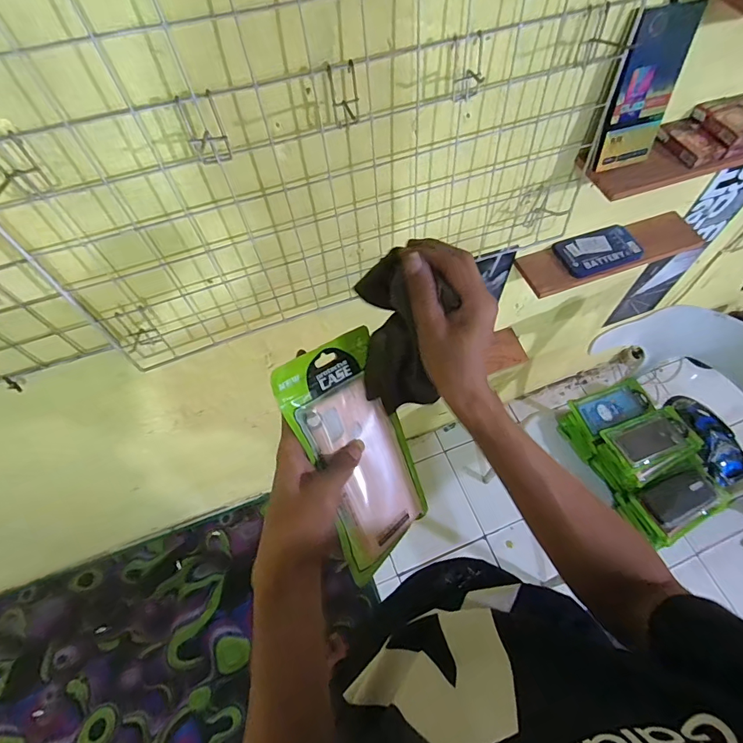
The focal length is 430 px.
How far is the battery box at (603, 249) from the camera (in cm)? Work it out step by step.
Edge pixels: (560, 262), (636, 240)
Real span: about 16.0 cm
Span in the image = sqrt((636 - 560)^2 + (262 - 240)^2) = 79 px
Distance from the camera = focal length * real span / span in the image = 430 * 16.0 / 79 = 87.1 cm
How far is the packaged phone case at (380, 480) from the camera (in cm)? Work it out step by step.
Edge pixels: (302, 353), (383, 562)
Real span: about 20.4 cm
Span in the image = sqrt((383 - 302)^2 + (562 - 353)^2) = 224 px
Distance from the camera = focal length * real span / span in the image = 430 * 20.4 / 224 = 39.2 cm
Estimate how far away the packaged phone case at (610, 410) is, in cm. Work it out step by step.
Edge pixels: (576, 421), (644, 389)
Real span: about 18.8 cm
Span in the image = sqrt((644 - 576)^2 + (421 - 389)^2) = 75 px
Distance from the camera = focal length * real span / span in the image = 430 * 18.8 / 75 = 107.8 cm
